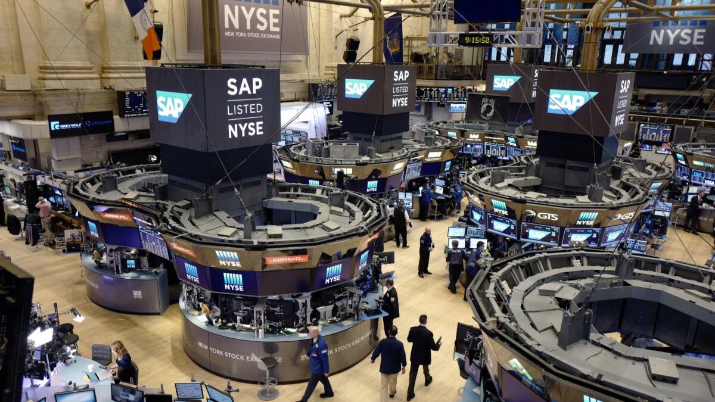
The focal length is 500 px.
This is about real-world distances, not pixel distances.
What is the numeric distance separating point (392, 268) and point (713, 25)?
1877 centimetres

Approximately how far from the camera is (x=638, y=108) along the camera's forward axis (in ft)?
100

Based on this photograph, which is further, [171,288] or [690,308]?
[171,288]

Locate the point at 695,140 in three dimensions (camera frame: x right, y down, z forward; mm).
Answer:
(17766, -3193, 26359)

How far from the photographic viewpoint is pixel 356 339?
1015 cm

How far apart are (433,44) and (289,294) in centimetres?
873

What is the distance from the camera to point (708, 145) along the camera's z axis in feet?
71.4

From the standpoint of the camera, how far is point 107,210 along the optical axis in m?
11.8

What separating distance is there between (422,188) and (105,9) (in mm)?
14427

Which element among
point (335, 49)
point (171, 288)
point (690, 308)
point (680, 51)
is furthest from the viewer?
point (335, 49)

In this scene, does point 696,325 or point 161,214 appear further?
point 161,214

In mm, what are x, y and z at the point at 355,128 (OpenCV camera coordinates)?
(-80, -2782, 19203)

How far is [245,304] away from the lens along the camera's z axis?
9.72 meters

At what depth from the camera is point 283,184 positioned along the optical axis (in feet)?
43.6

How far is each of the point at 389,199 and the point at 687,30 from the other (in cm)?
1647

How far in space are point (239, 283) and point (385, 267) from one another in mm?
6937

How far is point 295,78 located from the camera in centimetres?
2936

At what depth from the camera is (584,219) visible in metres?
12.2

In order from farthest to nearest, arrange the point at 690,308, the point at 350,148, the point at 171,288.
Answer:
the point at 350,148, the point at 171,288, the point at 690,308

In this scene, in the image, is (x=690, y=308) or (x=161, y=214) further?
(x=161, y=214)

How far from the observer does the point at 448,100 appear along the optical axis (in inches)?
1352

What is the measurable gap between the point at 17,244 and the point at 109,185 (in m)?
6.38

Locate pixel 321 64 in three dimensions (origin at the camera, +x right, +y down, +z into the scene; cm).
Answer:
(-224, -851, 3116)
